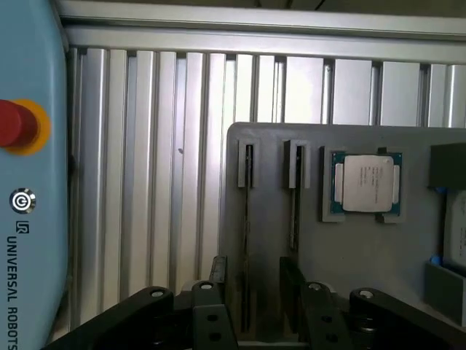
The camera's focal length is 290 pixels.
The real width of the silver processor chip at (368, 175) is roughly 38mm.
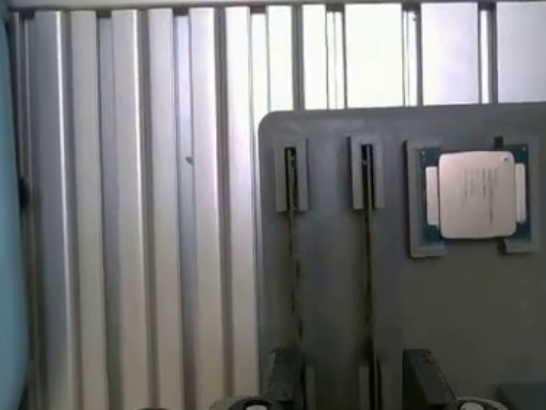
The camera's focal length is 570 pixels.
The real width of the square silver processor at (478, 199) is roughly 38mm.
